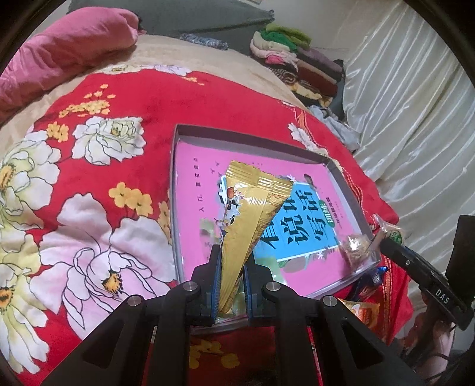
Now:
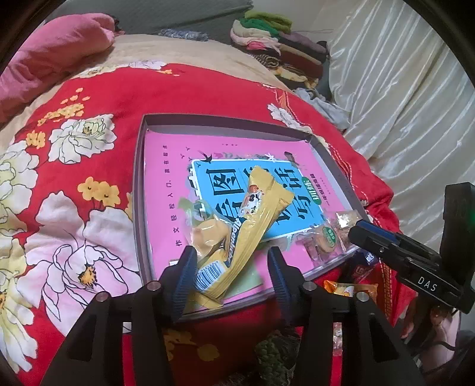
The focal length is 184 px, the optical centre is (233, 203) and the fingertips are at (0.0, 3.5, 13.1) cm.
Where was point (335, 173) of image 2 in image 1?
[349, 198]
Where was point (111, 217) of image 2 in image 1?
[143, 227]
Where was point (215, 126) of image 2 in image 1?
[243, 144]
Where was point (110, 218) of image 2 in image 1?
[142, 228]
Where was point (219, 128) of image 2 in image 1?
[246, 146]
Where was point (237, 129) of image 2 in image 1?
[262, 148]
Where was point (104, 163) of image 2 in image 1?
[135, 169]
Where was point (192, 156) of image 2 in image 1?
[221, 172]
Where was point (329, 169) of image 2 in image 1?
[343, 194]
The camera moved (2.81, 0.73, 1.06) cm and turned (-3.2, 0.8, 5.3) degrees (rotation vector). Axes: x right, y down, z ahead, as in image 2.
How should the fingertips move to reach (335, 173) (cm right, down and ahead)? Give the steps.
Same point in image 1: (349, 198)
Lens distortion: too large to triangulate
Depth by eye: about 28.5 cm
Right of the camera: about 18.0 cm
Down from the camera: about -5.2 cm
From the fingertips = (right, down, depth) - fingertips = (18.0, -5.2, 28.5) - (0.0, 3.5, 13.1) = (18.0, -8.7, 15.4) cm
Between the fingers? no
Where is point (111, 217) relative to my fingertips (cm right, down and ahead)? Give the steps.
Same point in image 1: (143, 227)
Lens distortion: too large to triangulate
Depth by eye: about 12.9 cm
Right of the camera: about -10.3 cm
Down from the camera: about 1.2 cm
From the fingertips = (right, down, depth) - fingertips = (-10.3, 1.2, 12.9) - (0.0, 3.5, 13.1) = (-10.3, -2.3, -0.2) cm
Between the fingers? no
